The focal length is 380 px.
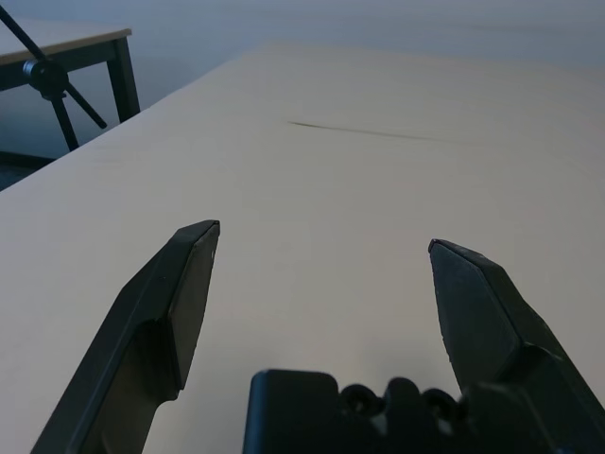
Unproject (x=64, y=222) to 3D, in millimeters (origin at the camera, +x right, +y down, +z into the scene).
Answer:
(-167, -4, 263)

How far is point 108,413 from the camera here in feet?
0.205

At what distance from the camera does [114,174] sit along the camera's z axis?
328 mm

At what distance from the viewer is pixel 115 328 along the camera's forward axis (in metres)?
0.073

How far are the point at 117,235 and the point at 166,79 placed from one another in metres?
1.293

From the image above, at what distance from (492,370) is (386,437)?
0.041 m

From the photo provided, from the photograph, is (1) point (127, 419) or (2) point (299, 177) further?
(2) point (299, 177)

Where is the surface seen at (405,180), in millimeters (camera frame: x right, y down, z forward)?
(82, -38, 297)

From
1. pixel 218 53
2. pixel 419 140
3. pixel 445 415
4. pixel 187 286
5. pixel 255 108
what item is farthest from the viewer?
pixel 218 53

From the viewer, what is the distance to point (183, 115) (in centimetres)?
45.5

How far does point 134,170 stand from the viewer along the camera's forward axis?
33.2 centimetres

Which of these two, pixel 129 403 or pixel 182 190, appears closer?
pixel 129 403

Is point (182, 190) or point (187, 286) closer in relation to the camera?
point (187, 286)

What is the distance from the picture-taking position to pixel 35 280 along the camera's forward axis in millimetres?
212

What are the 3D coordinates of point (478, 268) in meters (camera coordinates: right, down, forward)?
(0.045, 0.010, 0.095)

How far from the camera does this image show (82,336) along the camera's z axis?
0.177m

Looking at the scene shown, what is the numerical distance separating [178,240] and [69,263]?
6.49 inches

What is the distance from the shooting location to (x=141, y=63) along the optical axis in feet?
4.455

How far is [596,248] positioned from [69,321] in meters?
0.294

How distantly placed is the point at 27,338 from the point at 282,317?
0.121 meters

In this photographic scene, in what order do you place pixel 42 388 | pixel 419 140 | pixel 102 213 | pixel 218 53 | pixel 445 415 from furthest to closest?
pixel 218 53 → pixel 419 140 → pixel 102 213 → pixel 42 388 → pixel 445 415

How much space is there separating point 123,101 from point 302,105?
0.825 metres

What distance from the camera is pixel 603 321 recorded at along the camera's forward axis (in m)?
0.176
